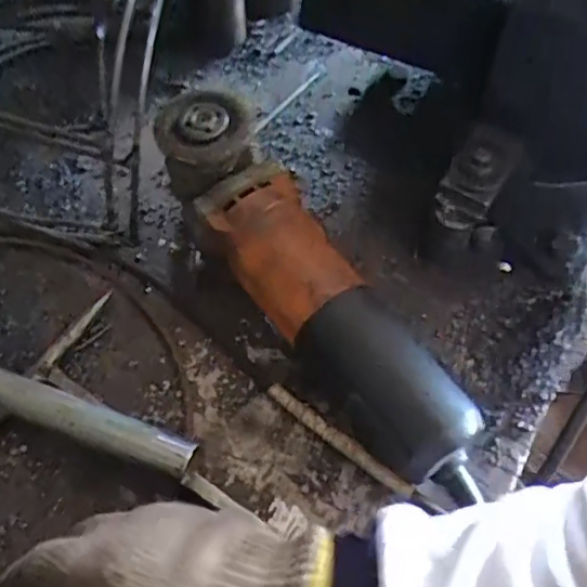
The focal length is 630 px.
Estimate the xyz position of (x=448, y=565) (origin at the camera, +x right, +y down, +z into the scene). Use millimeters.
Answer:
(63, 110, 252)

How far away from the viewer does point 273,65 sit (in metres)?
0.544

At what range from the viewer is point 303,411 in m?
0.381

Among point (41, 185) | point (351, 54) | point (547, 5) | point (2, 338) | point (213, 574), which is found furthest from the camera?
point (351, 54)

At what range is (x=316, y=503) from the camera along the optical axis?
0.363 metres

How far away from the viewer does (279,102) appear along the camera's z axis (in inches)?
20.93

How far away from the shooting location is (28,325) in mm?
419

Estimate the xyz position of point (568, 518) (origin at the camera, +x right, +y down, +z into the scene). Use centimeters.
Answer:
(11.5, 9.4, 26.2)

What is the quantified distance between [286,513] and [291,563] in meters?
0.103

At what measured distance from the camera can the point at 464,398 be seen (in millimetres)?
343

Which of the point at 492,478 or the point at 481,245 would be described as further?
the point at 481,245

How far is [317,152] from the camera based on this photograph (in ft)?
1.638

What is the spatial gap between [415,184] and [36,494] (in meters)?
0.336

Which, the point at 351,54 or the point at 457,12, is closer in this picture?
the point at 457,12

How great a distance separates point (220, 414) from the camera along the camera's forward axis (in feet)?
1.285

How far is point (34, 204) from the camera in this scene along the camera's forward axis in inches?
18.31

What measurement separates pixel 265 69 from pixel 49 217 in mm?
222

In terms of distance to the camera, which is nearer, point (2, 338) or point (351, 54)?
point (2, 338)

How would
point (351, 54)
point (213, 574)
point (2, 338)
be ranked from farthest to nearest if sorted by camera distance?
point (351, 54)
point (2, 338)
point (213, 574)

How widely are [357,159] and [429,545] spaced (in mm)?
314

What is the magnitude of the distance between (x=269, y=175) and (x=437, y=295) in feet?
0.475

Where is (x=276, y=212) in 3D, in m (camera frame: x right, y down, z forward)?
(-0.010, -0.049, 0.379)

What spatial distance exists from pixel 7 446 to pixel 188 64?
338 millimetres
